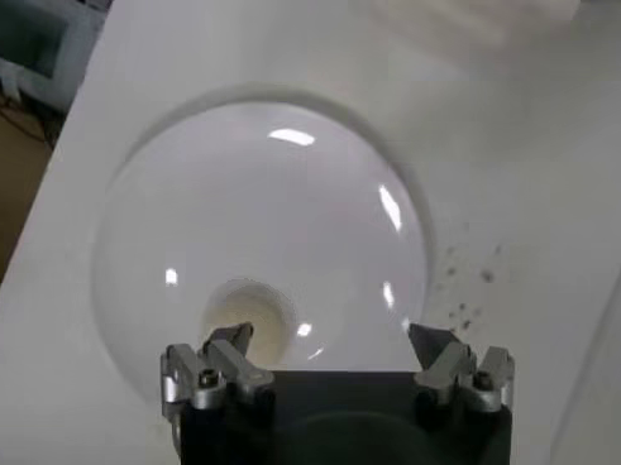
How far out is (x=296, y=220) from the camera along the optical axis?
410 mm

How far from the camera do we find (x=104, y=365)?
398mm

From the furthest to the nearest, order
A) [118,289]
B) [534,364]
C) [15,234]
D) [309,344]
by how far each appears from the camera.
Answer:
[15,234]
[534,364]
[309,344]
[118,289]

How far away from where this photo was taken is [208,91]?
0.396 metres

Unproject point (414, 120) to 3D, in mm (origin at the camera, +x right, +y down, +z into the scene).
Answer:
(106, -114, 422)

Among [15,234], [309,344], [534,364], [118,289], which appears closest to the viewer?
[118,289]

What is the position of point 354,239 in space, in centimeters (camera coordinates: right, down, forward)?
(4.4, 0.7, 41.6)

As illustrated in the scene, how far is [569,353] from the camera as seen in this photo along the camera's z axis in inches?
18.13

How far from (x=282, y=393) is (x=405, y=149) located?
32.3cm

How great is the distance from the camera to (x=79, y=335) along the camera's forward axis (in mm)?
393

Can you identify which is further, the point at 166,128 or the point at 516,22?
the point at 516,22

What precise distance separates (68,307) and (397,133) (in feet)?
1.190

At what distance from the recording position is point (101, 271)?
373 mm

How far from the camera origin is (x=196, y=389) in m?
0.144

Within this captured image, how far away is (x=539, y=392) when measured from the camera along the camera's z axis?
460 millimetres

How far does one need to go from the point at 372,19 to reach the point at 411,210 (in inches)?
7.63

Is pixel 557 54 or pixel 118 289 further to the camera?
pixel 557 54

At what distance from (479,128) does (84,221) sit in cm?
40.5

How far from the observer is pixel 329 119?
15.07 inches

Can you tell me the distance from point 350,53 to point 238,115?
0.430ft

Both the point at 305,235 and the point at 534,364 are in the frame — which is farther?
the point at 534,364

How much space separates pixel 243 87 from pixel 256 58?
0.031 m

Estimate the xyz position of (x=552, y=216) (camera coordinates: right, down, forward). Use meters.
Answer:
(0.263, -0.017, 0.448)
